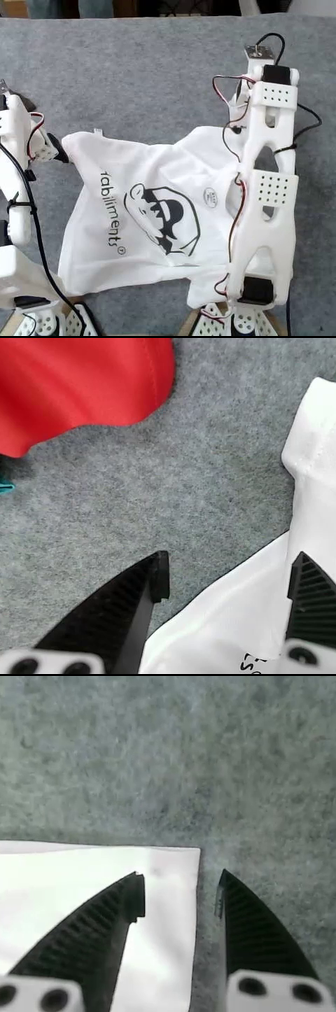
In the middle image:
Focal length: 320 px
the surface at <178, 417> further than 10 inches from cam No.
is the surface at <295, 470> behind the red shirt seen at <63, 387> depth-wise Yes.
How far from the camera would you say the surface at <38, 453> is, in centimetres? 16.2 centimetres.
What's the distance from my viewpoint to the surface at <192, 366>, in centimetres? 14.0 centimetres.
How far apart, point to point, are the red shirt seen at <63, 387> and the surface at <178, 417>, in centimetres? 5.3 centimetres.
